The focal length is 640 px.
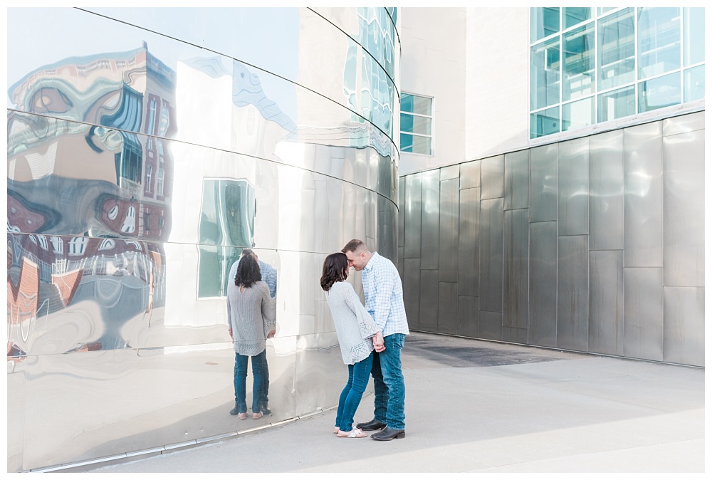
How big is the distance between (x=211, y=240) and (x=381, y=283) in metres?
1.59

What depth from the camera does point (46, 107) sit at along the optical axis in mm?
4562

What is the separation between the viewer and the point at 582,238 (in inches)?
524

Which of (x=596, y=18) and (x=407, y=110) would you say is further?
(x=407, y=110)

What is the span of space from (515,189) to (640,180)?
3.23 meters

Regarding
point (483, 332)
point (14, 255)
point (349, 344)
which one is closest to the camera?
point (14, 255)

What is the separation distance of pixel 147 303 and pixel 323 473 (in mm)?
1905

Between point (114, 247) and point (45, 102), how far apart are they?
1.15 m

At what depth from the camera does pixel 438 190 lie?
682 inches

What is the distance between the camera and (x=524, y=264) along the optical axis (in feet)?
47.9

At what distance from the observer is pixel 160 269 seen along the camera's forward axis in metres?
5.20

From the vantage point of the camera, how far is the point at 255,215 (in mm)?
5984

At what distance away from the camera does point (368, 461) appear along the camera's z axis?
16.8 feet

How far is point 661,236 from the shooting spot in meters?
11.8

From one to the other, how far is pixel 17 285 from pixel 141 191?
1160 millimetres

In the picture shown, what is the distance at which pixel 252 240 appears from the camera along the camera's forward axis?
595 centimetres

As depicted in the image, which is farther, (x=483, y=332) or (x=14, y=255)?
(x=483, y=332)

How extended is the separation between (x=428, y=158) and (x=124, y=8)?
1690 cm

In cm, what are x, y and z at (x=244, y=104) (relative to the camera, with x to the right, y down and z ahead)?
(-102, -124, 589)

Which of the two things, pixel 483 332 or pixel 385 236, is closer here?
pixel 385 236

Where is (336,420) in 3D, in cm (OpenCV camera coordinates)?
(-18, 168, 598)

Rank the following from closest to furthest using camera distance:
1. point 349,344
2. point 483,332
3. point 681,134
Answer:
point 349,344
point 681,134
point 483,332

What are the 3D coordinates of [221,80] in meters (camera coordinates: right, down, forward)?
(-1.19, -1.41, 5.68)
